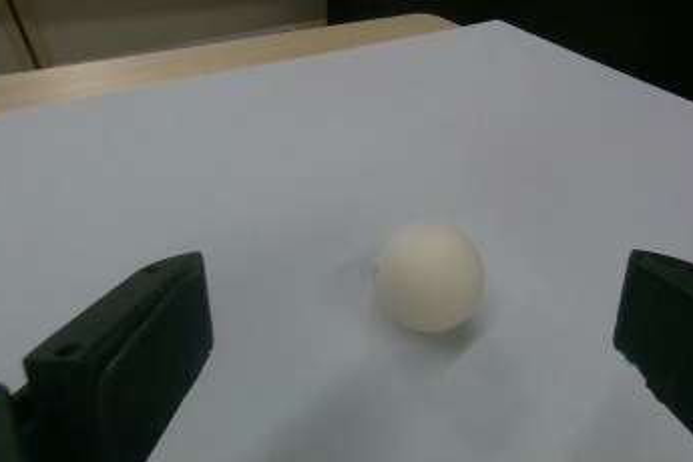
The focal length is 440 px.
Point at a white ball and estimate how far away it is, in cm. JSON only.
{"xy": [428, 272], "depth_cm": 14.5}
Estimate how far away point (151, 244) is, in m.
0.184
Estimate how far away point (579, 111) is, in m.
0.325
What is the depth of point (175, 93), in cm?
27.6
